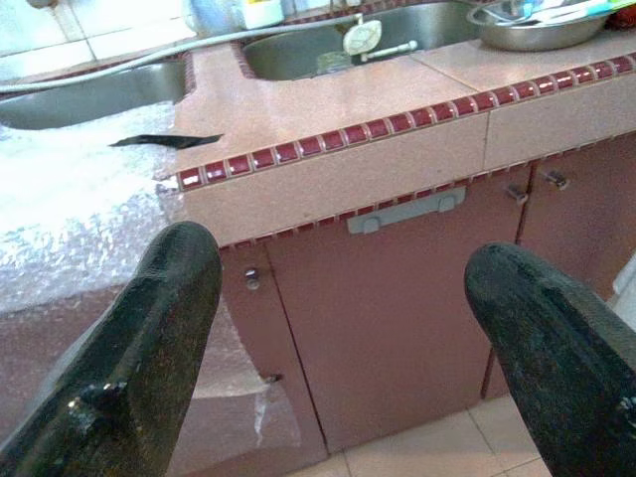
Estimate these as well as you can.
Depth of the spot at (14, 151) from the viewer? It's about 348 millimeters away.
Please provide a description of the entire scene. The scene shows a kitchen counter with light tiles, a dark red tiled edge and metal sinks set into its top. Reddish-brown cabinet doors with small knobs are beneath it, and a clear plastic sheet hangs over the left side. Two dark gripper fingers extend into the foreground above a pale tiled floor.
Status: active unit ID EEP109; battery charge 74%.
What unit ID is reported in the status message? The unit ID is EEP109.
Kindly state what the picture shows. The picture shows a tiled kitchen counter with metal sinks and reddish cabinets below, viewed past two dark gripper fingers.
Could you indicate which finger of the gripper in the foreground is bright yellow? Neither; both fingers are dark, nearly black.
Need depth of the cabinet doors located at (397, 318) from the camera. 579 millimeters, roughly.
